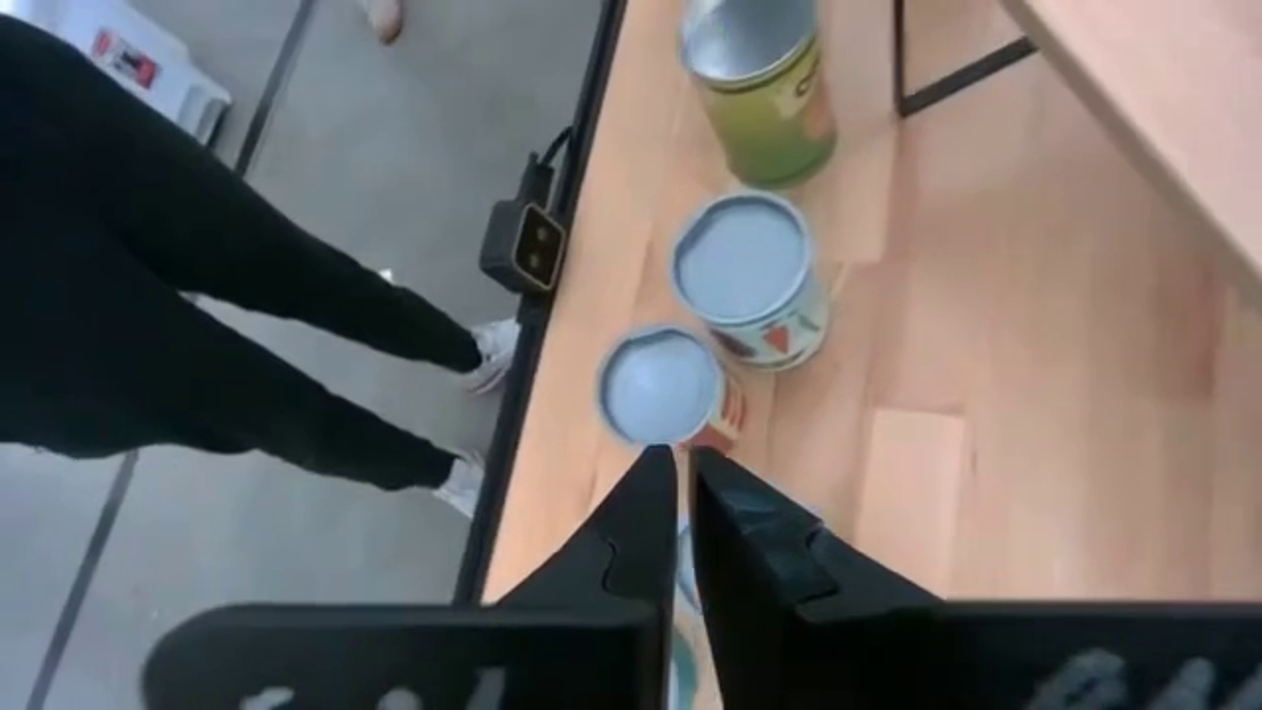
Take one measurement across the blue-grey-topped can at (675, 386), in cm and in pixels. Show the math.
True span ≈ 7.2 cm
Opposite edges: (598, 381), (741, 391)
Apparent span = √((741 − 598)² + (391 − 381)²) = 143 px
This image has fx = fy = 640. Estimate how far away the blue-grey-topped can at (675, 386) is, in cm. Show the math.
Depth = focal length × true span ÷ apparent span = 640 × 7.2 ÷ 143 = 32.2 cm
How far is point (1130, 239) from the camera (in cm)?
29.9
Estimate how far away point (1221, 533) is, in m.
0.255
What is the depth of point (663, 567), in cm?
6.5
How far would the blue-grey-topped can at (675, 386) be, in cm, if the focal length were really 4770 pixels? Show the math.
Depth = focal length × true span ÷ apparent span = 4770 × 7.2 ÷ 143 = 240.2 cm
